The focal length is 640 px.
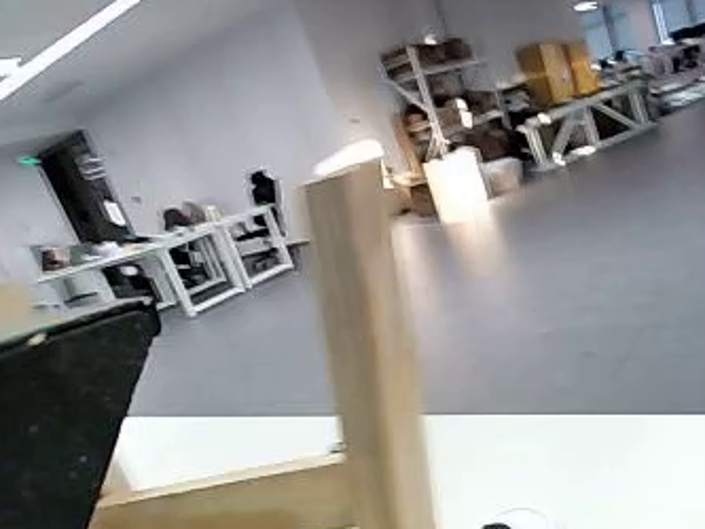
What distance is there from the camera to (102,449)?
3.49 inches

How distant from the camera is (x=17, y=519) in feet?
0.24

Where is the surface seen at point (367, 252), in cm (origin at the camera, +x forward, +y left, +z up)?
(20.1, -0.5, 0.4)

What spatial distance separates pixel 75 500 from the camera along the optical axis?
83 mm

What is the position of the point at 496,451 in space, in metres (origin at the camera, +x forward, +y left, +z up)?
(0.459, -0.106, -0.138)

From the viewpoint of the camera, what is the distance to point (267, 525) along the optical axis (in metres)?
0.22

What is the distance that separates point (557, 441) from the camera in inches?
17.28

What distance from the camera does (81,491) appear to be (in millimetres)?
85

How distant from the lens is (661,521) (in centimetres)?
32.7

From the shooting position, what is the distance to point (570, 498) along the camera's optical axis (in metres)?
0.38

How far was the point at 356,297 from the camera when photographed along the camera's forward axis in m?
0.20

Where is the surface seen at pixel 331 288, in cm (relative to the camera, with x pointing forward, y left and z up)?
(20.3, 0.6, -0.8)
